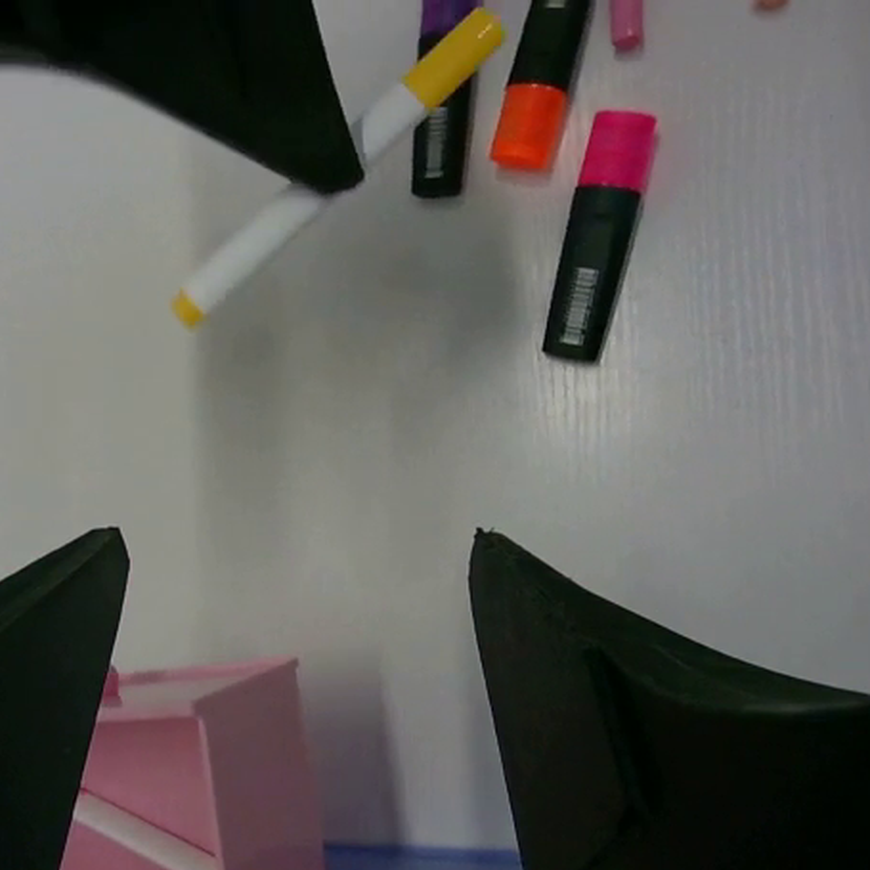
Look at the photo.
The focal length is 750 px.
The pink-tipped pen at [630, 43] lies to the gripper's right.
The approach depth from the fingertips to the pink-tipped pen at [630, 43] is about 26 cm.
